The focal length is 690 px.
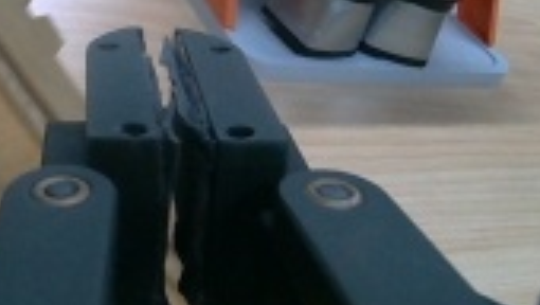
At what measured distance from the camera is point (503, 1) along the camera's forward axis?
68.7 centimetres

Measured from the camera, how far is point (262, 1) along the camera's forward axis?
46.2cm

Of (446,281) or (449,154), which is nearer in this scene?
(446,281)

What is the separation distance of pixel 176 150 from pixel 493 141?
16.51 inches

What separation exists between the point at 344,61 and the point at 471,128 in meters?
0.094

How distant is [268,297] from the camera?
0.088 metres

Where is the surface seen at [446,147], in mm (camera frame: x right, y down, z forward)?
(102, -4, 450)

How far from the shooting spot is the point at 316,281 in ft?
0.230

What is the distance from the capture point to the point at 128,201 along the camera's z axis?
84 mm

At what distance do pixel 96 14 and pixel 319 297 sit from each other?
1.153 ft

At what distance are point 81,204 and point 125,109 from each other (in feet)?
0.064

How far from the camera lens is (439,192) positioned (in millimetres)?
413

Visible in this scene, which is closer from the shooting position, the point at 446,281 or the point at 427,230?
the point at 446,281

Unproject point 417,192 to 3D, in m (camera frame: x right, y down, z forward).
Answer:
(0.076, 0.021, 0.404)

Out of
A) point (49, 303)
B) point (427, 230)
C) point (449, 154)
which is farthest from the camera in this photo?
point (449, 154)

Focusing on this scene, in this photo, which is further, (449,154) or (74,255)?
(449,154)

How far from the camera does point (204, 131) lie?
8.8 cm

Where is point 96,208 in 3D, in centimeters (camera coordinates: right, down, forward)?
(-1.8, 0.6, 7.1)

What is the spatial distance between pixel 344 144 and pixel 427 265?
336 millimetres

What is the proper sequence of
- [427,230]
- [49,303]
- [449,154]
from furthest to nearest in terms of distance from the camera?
[449,154]
[427,230]
[49,303]

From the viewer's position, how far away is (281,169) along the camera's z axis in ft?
0.283

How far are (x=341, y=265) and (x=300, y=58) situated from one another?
0.371 metres

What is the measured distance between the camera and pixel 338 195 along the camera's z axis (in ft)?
0.264
